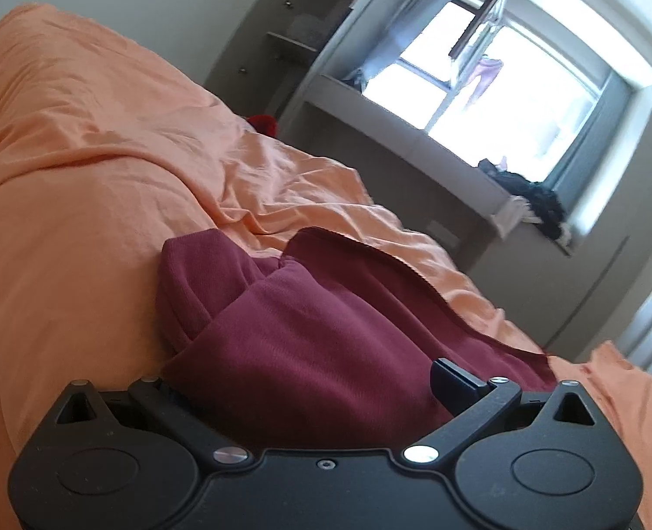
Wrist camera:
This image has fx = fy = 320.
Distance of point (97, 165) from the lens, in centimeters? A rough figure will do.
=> 17 cm
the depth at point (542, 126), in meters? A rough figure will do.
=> 2.11 m
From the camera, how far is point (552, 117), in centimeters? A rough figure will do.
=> 206 cm
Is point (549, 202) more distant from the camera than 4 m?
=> no
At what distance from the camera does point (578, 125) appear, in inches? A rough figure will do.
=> 75 in
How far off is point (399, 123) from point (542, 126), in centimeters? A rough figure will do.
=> 151 cm
